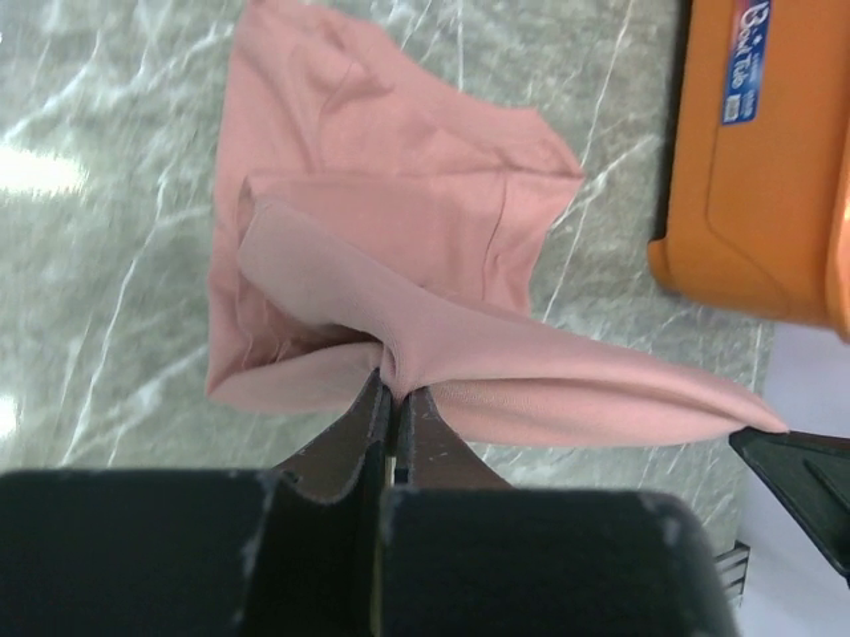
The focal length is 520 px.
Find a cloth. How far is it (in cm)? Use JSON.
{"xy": [388, 202], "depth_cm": 33.3}
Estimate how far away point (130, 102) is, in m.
0.260
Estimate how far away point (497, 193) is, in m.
0.374
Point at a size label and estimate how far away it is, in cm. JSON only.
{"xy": [751, 23], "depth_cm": 39.8}
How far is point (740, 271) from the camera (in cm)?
41.9
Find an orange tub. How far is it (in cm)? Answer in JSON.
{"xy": [753, 242], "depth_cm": 40.3}
